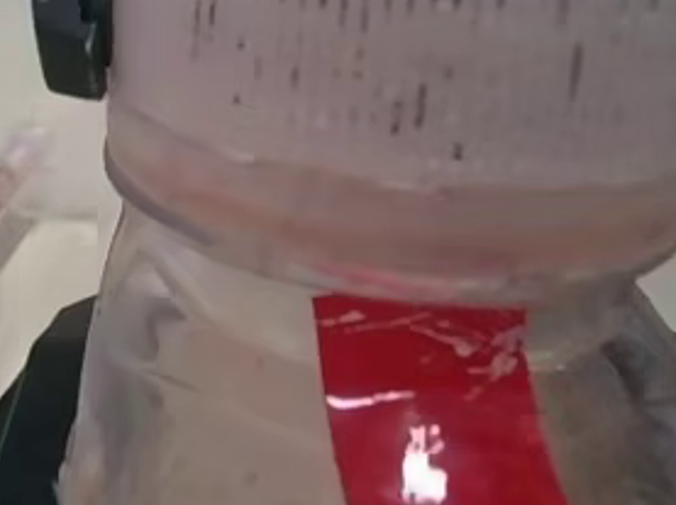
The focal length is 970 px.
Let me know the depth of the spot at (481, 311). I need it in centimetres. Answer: 6.1cm
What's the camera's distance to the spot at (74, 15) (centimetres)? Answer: 6.2cm
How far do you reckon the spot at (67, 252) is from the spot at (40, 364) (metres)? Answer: 0.264m
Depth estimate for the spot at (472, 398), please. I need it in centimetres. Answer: 6.0cm
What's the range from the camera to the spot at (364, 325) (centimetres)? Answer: 6.1cm
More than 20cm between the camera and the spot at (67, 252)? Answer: Yes
